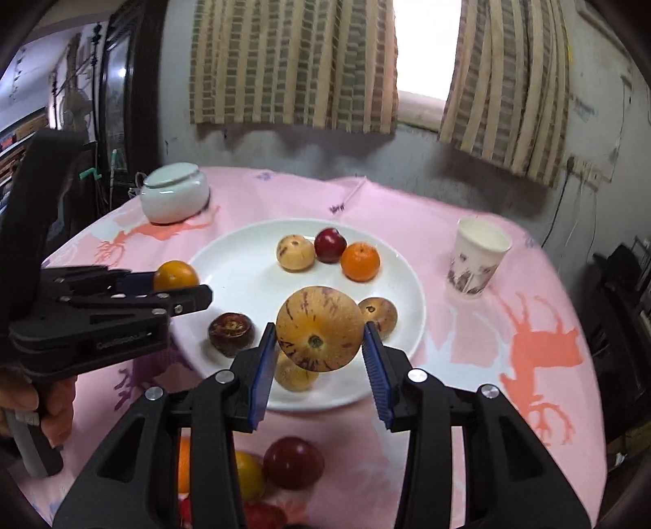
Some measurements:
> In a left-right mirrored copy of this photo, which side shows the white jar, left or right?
right
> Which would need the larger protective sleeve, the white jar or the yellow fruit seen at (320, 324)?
the white jar
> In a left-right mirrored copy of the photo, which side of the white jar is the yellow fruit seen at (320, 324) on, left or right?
left
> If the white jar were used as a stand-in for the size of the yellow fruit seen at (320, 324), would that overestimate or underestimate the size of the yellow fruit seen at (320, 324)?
overestimate
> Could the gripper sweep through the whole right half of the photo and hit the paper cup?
yes
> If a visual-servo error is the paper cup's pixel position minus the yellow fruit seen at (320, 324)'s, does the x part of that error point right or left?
right
